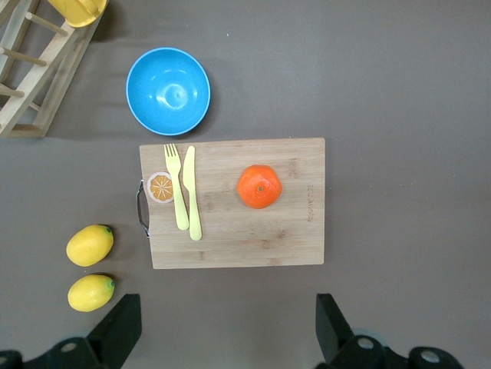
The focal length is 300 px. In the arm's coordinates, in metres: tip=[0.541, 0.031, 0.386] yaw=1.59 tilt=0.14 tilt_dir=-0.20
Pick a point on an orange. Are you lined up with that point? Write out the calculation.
Orange: at (259, 187)
Spot straight below the gripper: (247, 181)
Error right in the picture ≈ 0.020 m
Error up in the picture ≈ -0.010 m
Picture right, in the arm's axes = (cos(yaw), sin(yaw)) = (cos(1.59), sin(1.59)) = (-0.019, 1.000)
Picture up, in the arm's axes = (-sin(yaw), cos(yaw)) = (-1.000, -0.019)
Move = error right × picture right + error up × picture up = 0.020 × (-0.019, 1.000) + (-0.010) × (-1.000, -0.019) = (0.010, 0.020) m
New position = tip + move = (0.541, 0.031) + (0.010, 0.020) = (0.551, 0.051) m
Distance to move = √(0.010² + 0.020²) = 0.022 m
Lined up (within 0.02 m)? 0.022 ≥ 0.02, so no
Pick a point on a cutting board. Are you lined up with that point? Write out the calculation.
Cutting board: at (281, 234)
Spot straight below the gripper: (247, 181)
Error right in the picture ≈ 0.060 m
Error up in the picture ≈ -0.112 m
Picture right, in the arm's axes = (cos(yaw), sin(yaw)) = (cos(1.59), sin(1.59)) = (-0.019, 1.000)
Picture up, in the arm's axes = (-sin(yaw), cos(yaw)) = (-1.000, -0.019)
Move = error right × picture right + error up × picture up = 0.060 × (-0.019, 1.000) + (-0.112) × (-1.000, -0.019) = (0.111, 0.062) m
New position = tip + move = (0.541, 0.031) + (0.111, 0.062) = (0.652, 0.093) m
Distance to move = √(0.111² + 0.062²) = 0.127 m
Lined up (within 0.02 m)? 0.127 ≥ 0.02, so no
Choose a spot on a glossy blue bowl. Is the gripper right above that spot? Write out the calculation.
Glossy blue bowl: at (167, 84)
Spot straight below the gripper: (247, 181)
Error right in the picture ≈ -0.134 m
Error up in the picture ≈ 0.160 m
Picture right, in the arm's axes = (cos(yaw), sin(yaw)) = (cos(1.59), sin(1.59)) = (-0.019, 1.000)
Picture up, in the arm's axes = (-sin(yaw), cos(yaw)) = (-1.000, -0.019)
Move = error right × picture right + error up × picture up = -0.134 × (-0.019, 1.000) + 0.160 × (-1.000, -0.019) = (-0.157, -0.137) m
New position = tip + move = (0.541, 0.031) + (-0.157, -0.137) = (0.384, -0.106) m
Distance to move = √((-0.157)² + (-0.137)²) = 0.208 m
Lined up (within 0.02 m)? 0.208 ≥ 0.02, so no
